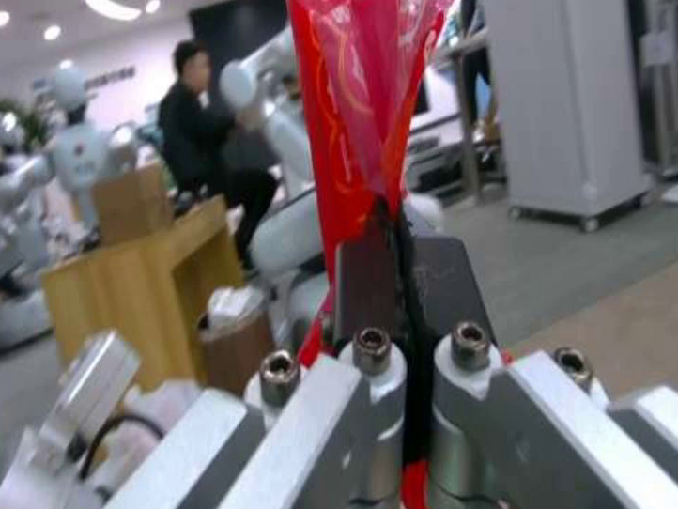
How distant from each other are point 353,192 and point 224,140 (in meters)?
2.85

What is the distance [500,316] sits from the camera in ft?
4.77

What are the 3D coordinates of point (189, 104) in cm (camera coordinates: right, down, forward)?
(-90.1, -68.1, 274.7)

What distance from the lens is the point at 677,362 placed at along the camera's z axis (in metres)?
1.00

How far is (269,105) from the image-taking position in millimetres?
1273

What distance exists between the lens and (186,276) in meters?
1.49

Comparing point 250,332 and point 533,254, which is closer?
point 250,332

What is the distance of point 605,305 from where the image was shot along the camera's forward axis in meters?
1.30

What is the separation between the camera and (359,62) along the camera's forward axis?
4.99 inches

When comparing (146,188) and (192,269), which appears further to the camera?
(192,269)

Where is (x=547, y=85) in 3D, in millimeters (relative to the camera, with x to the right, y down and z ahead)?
(876, -534, 1875)

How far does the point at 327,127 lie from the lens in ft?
0.45

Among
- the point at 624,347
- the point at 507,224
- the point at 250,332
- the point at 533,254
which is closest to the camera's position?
the point at 624,347

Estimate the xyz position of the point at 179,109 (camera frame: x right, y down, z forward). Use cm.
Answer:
(-95.4, -65.7, 273.7)

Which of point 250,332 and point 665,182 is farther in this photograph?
point 665,182

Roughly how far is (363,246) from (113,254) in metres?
1.41

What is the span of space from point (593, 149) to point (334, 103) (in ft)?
6.32

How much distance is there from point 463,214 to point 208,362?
1807mm

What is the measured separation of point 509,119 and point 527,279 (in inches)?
31.22

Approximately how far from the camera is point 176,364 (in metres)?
1.36

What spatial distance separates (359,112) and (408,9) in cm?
2.4

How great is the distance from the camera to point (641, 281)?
1345 mm

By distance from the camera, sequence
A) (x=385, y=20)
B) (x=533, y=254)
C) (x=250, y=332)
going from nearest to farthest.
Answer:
(x=385, y=20) → (x=250, y=332) → (x=533, y=254)
